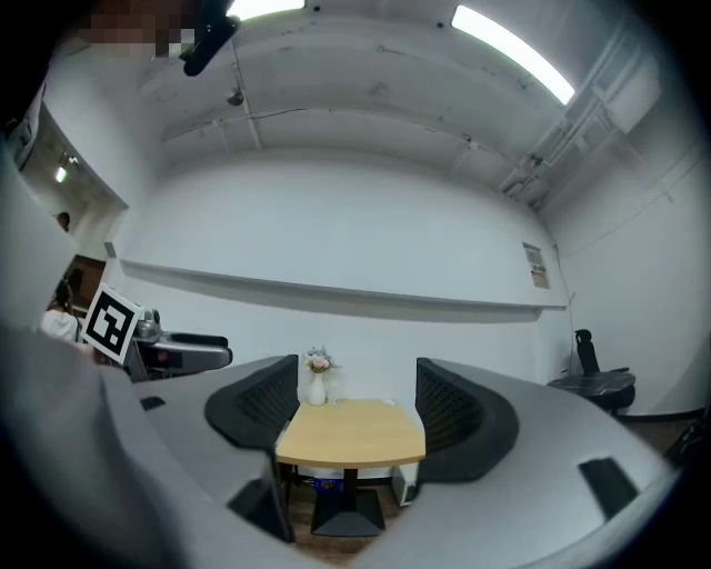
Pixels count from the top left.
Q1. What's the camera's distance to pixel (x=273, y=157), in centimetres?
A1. It's roughly 148.5 cm from the lens.

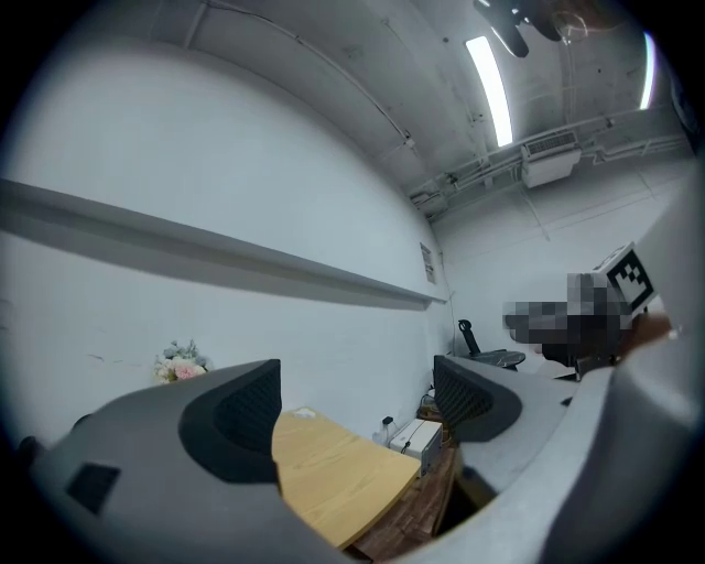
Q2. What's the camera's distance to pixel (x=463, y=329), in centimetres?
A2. It's roughly 203.5 cm from the lens.

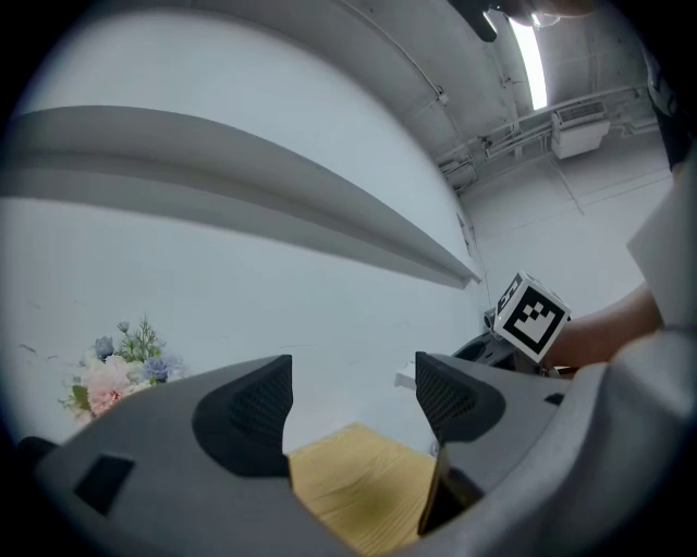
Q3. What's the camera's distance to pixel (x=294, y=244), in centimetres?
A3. It's roughly 46.3 cm from the lens.

